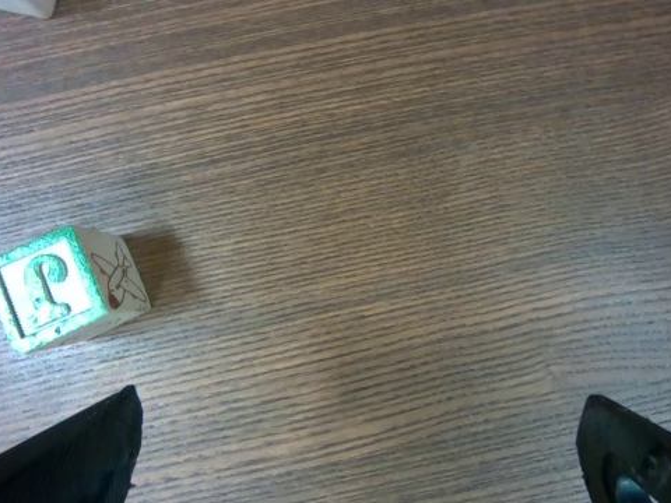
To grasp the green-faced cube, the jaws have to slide left.
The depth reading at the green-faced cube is 133 millimetres.
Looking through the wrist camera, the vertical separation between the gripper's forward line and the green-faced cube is 6 millimetres up.
